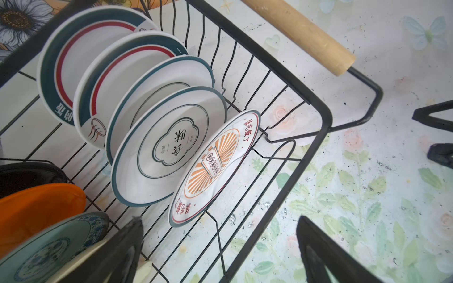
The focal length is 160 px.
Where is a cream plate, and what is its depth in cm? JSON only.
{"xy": [140, 50], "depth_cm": 18.5}
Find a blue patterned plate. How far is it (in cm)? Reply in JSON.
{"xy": [35, 260], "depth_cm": 19.8}
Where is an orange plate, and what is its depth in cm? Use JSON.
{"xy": [38, 206], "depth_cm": 21.0}
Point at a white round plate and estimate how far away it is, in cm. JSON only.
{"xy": [165, 137], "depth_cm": 19.5}
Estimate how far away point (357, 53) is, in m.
0.36
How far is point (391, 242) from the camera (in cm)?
29.8
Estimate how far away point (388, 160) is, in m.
0.32
